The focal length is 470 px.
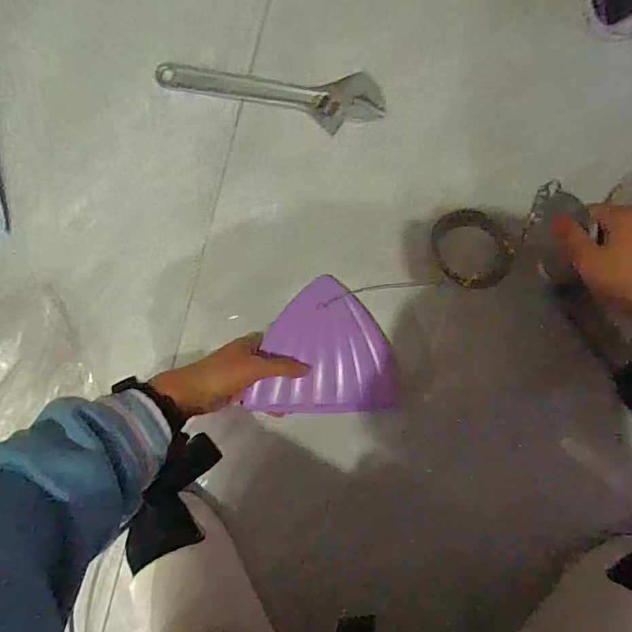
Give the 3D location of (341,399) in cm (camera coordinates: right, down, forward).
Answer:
(2.6, 8.5, 47.6)

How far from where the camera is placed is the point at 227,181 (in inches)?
20.15

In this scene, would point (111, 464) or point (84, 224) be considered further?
point (84, 224)

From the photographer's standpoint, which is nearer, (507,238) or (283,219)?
(507,238)

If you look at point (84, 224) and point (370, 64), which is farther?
point (84, 224)

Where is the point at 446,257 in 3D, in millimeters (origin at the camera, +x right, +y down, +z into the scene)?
(138, -62, 490)

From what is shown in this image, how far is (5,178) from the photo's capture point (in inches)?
21.28

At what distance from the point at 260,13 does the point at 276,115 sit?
4.69 inches

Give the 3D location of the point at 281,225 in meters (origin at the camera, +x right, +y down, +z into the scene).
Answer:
(-0.039, -0.100, 0.516)

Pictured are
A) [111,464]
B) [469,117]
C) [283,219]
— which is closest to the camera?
[111,464]

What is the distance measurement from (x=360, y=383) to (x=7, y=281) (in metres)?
0.423

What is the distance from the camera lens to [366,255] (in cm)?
51.2

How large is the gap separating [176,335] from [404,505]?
31.8 centimetres

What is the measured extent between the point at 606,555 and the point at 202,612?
16.05 inches

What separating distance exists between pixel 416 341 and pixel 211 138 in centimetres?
31.6

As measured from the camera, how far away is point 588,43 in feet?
1.482

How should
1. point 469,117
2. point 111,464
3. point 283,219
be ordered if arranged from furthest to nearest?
point 283,219 > point 469,117 > point 111,464

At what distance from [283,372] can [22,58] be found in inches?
18.41

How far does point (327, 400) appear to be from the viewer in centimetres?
47.8

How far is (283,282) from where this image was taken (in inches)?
20.70

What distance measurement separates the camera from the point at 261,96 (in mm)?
502

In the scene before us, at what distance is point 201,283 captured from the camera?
525mm

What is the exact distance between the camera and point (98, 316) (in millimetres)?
531
